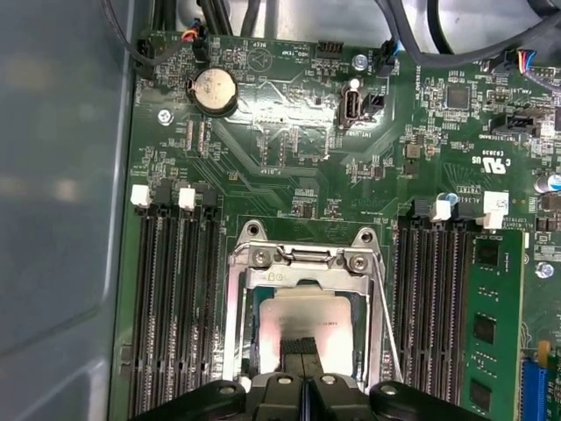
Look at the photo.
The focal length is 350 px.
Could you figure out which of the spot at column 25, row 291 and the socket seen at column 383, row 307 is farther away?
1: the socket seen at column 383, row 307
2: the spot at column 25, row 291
1
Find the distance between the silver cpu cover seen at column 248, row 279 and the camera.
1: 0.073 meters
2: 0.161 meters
2
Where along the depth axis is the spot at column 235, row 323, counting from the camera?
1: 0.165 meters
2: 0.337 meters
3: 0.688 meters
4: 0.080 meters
1
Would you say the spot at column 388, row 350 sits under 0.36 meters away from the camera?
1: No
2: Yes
2
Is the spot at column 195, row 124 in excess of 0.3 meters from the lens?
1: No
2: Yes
1
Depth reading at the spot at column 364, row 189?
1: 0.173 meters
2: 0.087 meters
1
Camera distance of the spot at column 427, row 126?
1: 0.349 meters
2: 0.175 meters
2
